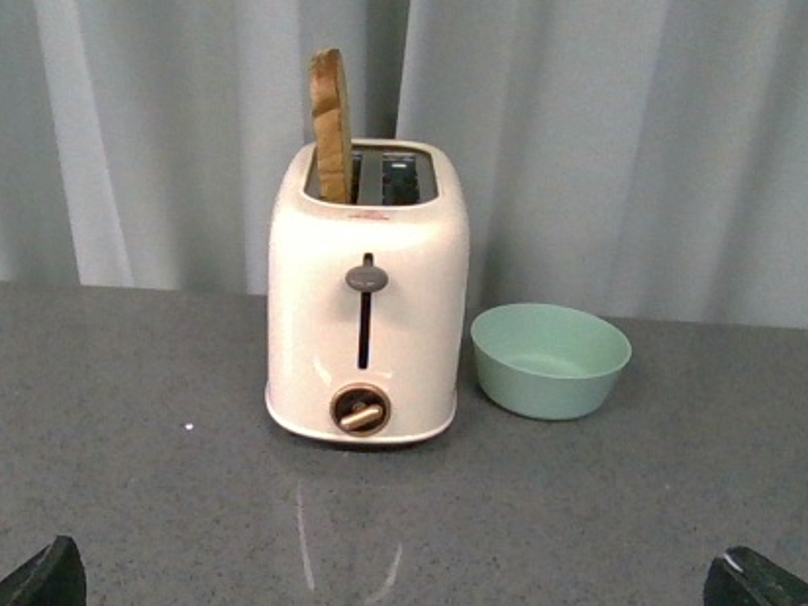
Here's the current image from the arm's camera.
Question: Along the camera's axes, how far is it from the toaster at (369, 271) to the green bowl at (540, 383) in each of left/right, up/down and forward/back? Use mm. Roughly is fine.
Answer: 130 mm right; 61 mm down; 111 mm forward

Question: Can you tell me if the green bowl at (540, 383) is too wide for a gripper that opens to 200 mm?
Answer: No

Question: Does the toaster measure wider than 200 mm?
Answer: No

